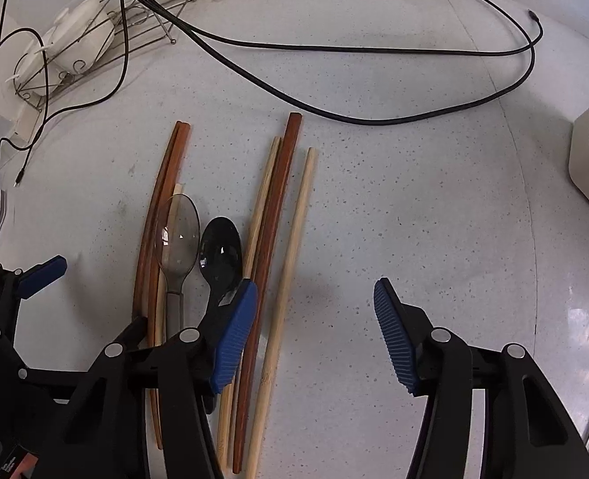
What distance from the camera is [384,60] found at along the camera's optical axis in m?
0.16

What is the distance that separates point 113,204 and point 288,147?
0.15 meters

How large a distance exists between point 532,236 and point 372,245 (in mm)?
115

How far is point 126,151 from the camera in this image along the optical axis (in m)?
0.19

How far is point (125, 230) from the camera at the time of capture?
0.18 metres

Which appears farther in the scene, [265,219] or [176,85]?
[176,85]

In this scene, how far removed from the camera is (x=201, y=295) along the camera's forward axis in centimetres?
15.7

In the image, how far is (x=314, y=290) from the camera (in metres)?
0.15

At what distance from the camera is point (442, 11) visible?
16.3cm

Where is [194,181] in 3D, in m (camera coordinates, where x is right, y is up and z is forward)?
(-0.068, 0.038, 0.171)

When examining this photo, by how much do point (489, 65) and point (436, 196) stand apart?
0.14 meters

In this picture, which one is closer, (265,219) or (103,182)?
(265,219)

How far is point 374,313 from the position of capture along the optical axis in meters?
0.14

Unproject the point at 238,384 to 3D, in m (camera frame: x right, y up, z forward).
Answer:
(-0.035, -0.088, 0.145)

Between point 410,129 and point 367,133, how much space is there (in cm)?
2.9

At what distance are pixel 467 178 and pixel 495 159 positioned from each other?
3.0 cm

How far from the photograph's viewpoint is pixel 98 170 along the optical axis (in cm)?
19.3

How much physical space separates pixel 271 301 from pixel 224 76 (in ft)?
0.57

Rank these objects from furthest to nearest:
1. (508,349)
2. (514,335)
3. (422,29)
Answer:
1. (422,29)
2. (514,335)
3. (508,349)

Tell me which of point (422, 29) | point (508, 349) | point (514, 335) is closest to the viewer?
point (508, 349)

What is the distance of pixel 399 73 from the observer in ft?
0.52

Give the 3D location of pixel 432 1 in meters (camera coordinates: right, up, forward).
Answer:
(0.137, 0.242, 0.166)

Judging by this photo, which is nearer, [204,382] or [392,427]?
[204,382]
